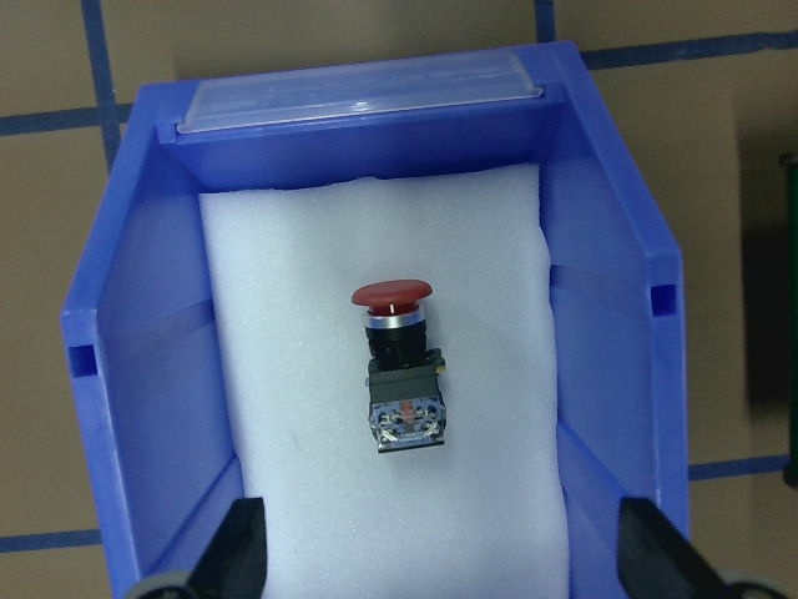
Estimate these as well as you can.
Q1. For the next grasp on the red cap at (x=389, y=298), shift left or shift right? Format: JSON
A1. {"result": "left"}

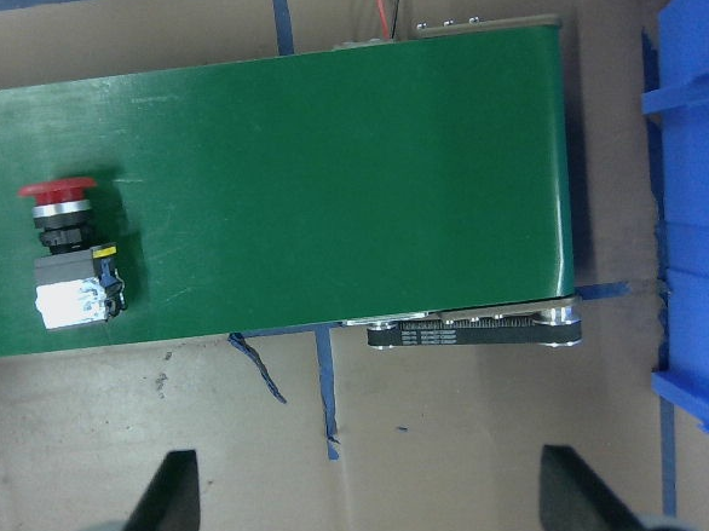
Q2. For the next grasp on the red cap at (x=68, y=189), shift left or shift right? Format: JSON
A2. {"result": "left"}

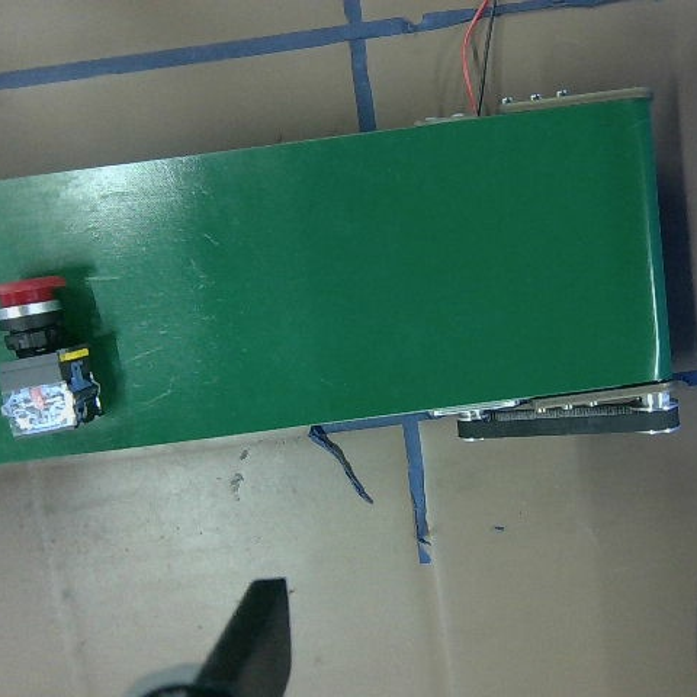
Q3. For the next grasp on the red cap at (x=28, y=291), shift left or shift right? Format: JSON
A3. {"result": "left"}

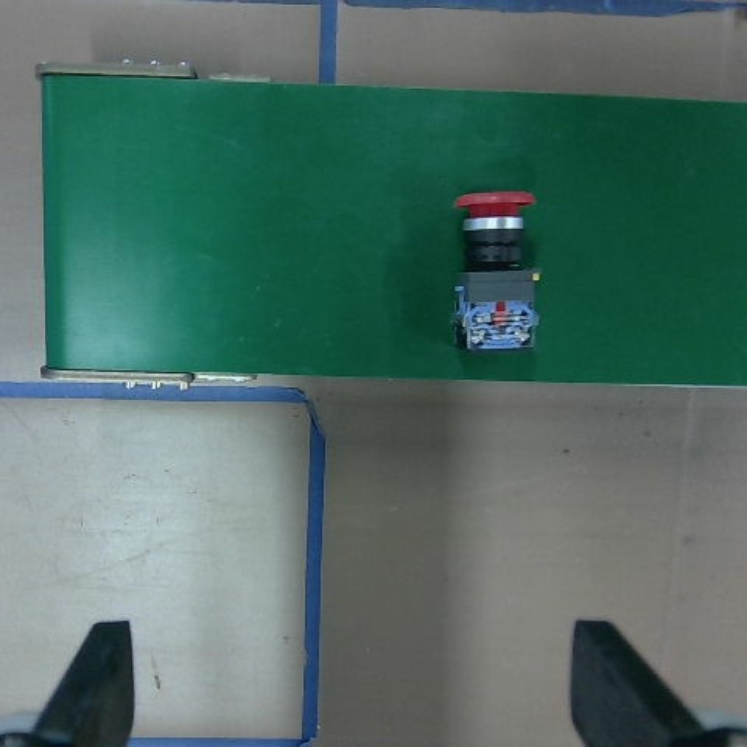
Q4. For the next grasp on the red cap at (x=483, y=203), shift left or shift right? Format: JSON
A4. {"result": "right"}

